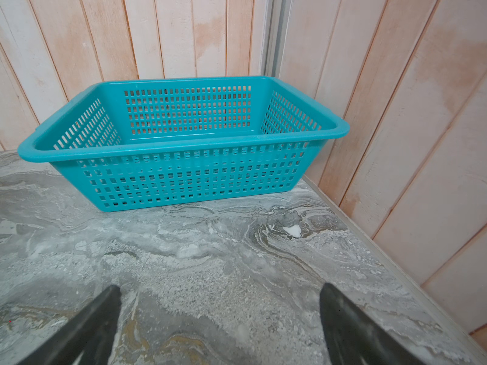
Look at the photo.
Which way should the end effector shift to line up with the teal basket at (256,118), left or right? right
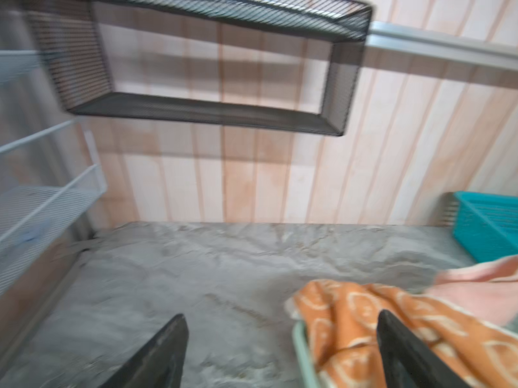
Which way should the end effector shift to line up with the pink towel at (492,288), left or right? right
